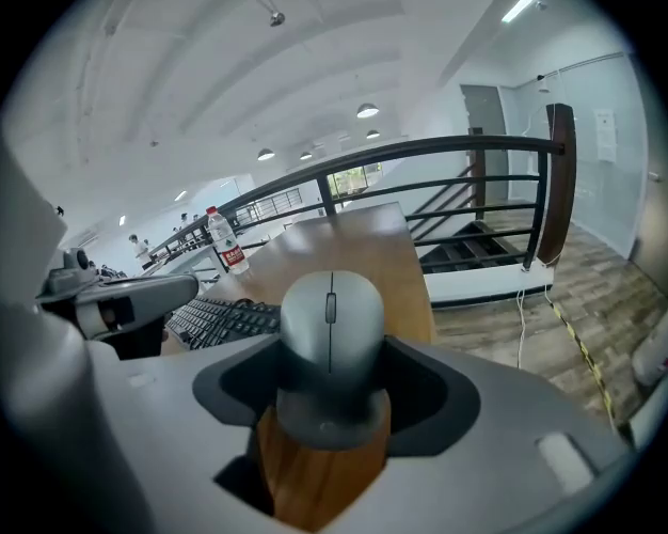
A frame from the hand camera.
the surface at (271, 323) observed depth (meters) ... 0.21
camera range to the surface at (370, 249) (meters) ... 0.39
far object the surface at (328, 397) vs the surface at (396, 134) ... surface at (396, 134)
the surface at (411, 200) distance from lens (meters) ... 1.95
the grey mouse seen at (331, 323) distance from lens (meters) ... 0.10
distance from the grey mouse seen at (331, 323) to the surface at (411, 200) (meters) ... 2.31
